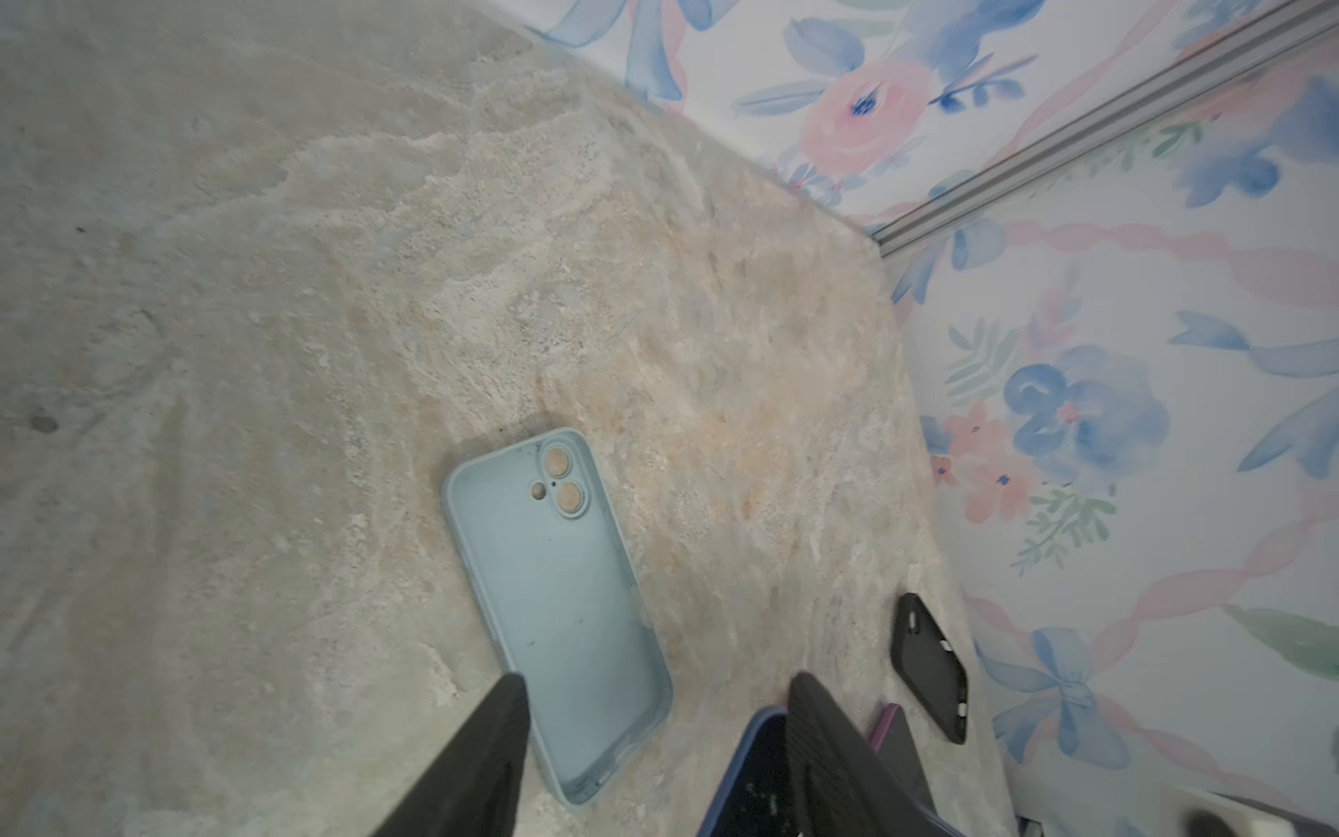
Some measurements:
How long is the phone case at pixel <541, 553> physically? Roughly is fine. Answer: approximately 154 mm
